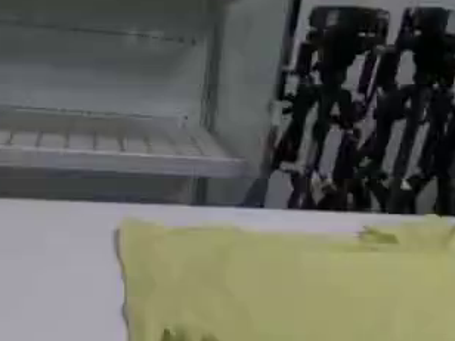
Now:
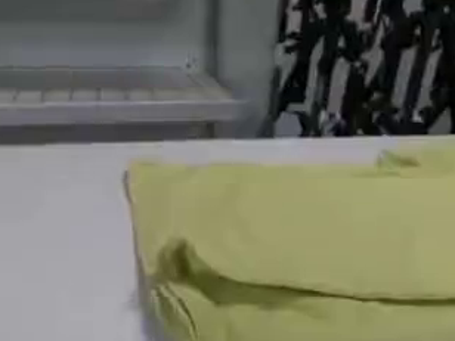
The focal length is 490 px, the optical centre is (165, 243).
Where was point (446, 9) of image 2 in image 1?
[436, 85]
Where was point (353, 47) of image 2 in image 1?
[347, 115]
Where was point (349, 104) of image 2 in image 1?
[340, 168]
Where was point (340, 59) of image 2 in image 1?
[334, 125]
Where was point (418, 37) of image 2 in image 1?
[409, 110]
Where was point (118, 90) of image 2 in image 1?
[115, 138]
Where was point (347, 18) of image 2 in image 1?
[342, 86]
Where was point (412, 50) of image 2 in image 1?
[403, 122]
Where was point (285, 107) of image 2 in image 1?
[279, 164]
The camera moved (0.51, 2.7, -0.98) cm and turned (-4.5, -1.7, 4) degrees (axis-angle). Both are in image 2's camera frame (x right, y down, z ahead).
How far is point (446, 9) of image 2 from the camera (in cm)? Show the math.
In image 1: (436, 85)
Lens distortion: small
Corrected for the turn = (436, 85) rotated by (4.5, 1.7, -4) degrees = (450, 18)
Shift in y = 18 − 9 = 9 px, too small to triangulate
Estimated depth ≈ 117.0 cm
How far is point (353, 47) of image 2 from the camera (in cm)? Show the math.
In image 1: (347, 115)
Lens distortion: small
Corrected for the turn = (347, 115) rotated by (4.5, 1.7, -4) degrees = (357, 58)
Shift in y = 58 − 47 = 11 px
Pixels from centre = 58 − 243 = -185 px
Depth = (focal length × move down − pixels from centre × move ahead) / shift = (490 × 2.7 − (-185) × (-0.98)) / 11 = (1323 − 181.3) / 11 = 1141.7 / 11 = 103.8 cm
